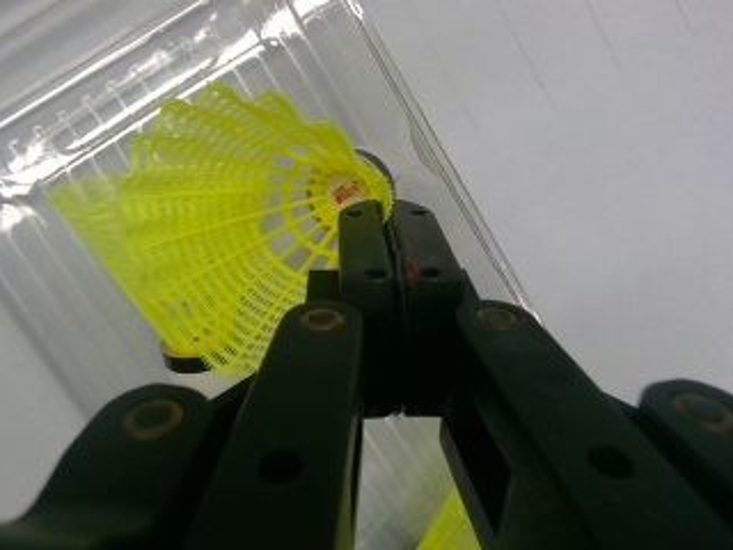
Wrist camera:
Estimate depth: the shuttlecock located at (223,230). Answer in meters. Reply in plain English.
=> Seen from the camera, the shuttlecock located at (223,230) lies at a depth of 0.168m.
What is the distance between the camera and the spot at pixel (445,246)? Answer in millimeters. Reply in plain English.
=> The camera is separated from the spot at pixel (445,246) by 103mm.
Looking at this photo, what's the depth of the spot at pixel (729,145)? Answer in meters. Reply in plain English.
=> The distance from the camera to the spot at pixel (729,145) is 0.200m.
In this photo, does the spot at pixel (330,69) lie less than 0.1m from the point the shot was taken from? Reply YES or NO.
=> NO.
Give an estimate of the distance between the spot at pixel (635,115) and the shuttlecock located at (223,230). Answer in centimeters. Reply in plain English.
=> The actual distance between the spot at pixel (635,115) and the shuttlecock located at (223,230) is close to 16.3cm.
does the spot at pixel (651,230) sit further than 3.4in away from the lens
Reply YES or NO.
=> YES.
